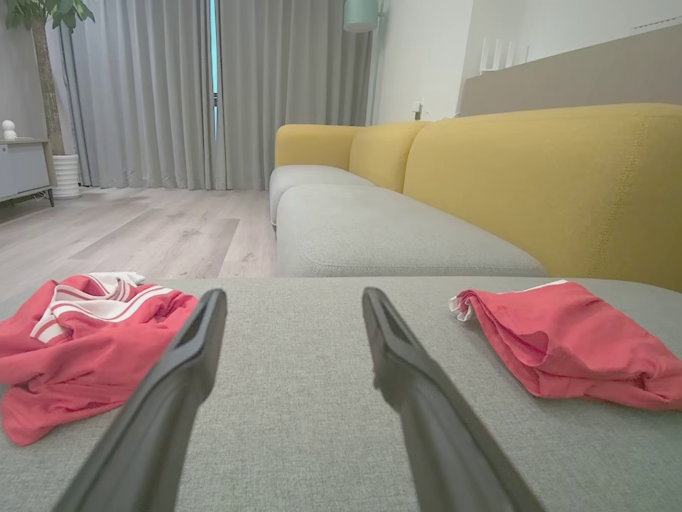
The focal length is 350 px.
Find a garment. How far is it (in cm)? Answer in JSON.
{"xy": [79, 345], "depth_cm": 23.9}
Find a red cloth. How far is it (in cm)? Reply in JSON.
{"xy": [577, 350], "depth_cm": 27.7}
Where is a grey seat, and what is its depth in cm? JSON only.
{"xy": [353, 230], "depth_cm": 84.4}
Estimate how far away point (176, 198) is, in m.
3.103
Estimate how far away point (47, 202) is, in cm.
276.2
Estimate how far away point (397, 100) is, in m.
2.647
